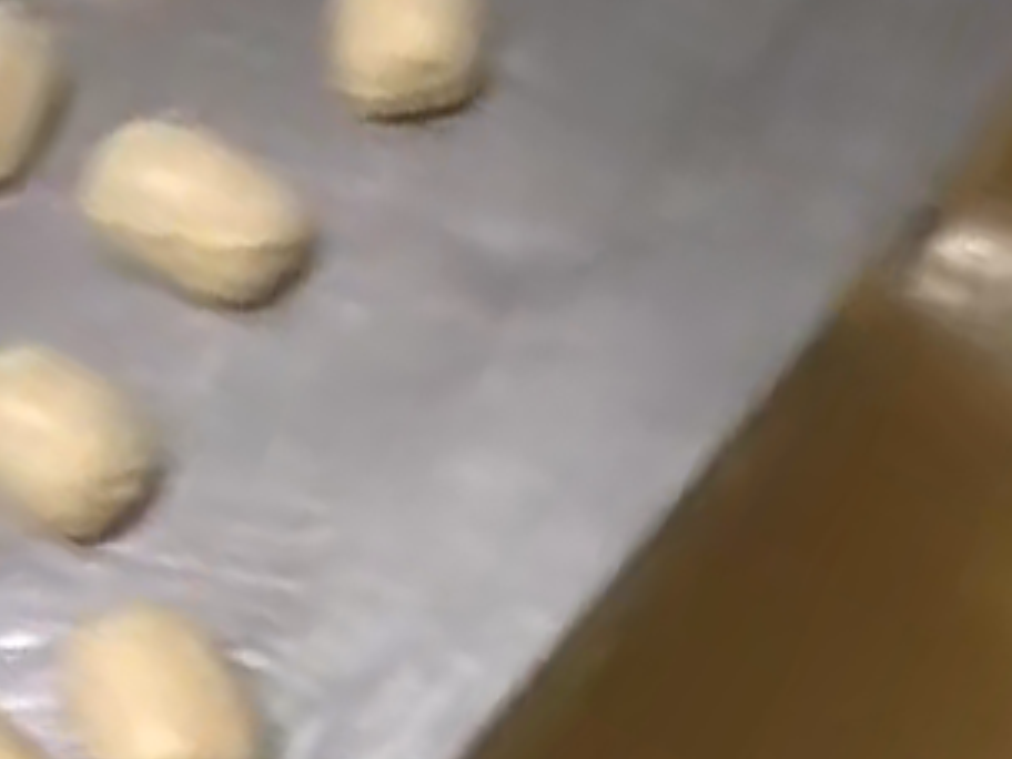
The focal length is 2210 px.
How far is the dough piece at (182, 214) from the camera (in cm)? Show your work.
Edge pixels: (90, 152), (304, 270)
Actual size ≈ 7.0 cm
Size in pixels = √((304 - 90)² + (270 - 152)²) = 244 px
Depth = focal length · actual size / size in pixels = 2210 · 7.0 / 244 = 63.4 cm
